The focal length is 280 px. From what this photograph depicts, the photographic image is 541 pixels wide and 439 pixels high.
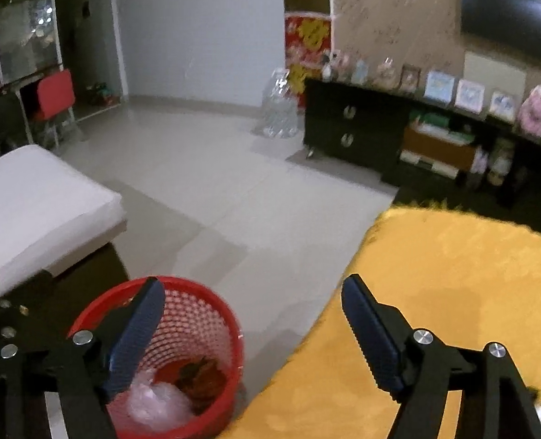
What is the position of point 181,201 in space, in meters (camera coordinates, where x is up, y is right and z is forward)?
(0.078, -0.392, 1.214)

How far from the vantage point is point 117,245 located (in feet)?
3.22

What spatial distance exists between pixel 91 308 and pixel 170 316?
0.363ft

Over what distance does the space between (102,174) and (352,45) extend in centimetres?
168.0

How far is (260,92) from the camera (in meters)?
1.99

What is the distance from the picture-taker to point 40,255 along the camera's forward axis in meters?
0.36

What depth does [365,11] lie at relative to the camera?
1.22m

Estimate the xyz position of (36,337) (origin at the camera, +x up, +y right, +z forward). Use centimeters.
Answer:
(-24.8, -46.8, 39.2)

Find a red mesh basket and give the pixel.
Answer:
[219, 330]

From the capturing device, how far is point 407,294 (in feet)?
1.04

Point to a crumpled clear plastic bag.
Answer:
(159,406)

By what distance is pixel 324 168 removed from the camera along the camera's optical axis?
4.600ft

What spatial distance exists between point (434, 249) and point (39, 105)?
243.1cm

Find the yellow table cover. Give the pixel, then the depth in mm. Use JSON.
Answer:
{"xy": [464, 320], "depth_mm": 274}

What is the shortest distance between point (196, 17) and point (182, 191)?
171.4 centimetres

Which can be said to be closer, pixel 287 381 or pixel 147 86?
pixel 287 381

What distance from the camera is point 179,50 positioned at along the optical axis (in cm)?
221.9

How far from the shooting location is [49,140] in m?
1.94

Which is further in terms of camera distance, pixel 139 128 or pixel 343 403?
pixel 139 128

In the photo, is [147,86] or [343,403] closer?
[343,403]
